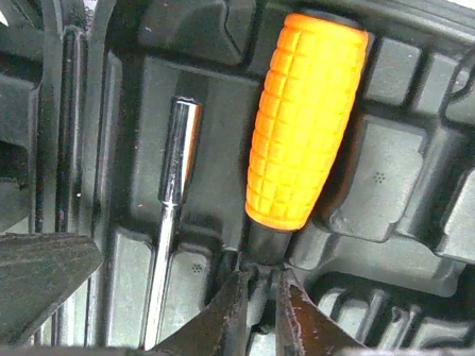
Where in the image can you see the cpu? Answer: Not in view.
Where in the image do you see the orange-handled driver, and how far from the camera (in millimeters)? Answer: (303,115), 100 mm
